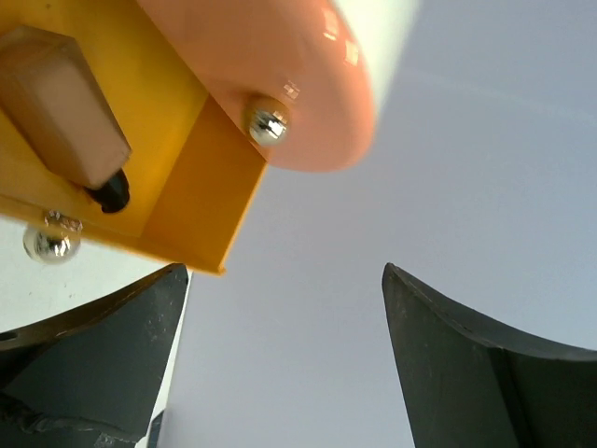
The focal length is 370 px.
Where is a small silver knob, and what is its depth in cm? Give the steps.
Location: (268, 125)
Endpoints: (268, 97), (268, 146)
Apparent size = 146 - 97 = 49 px
Physical size ~ 2.1 cm
Distance = focal length * physical size / apparent size = 370 * 2.1 / 49 = 15.9 cm
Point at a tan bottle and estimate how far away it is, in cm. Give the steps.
Location: (52, 98)
Endpoints: (21, 130), (99, 89)
Apparent size = sqrt((99 - 21)**2 + (130 - 89)**2) = 88 px
Physical size ~ 3.9 cm
Distance = focal length * physical size / apparent size = 370 * 3.9 / 88 = 16.4 cm
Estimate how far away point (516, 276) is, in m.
0.421
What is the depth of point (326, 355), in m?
0.535
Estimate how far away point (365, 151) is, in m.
0.194
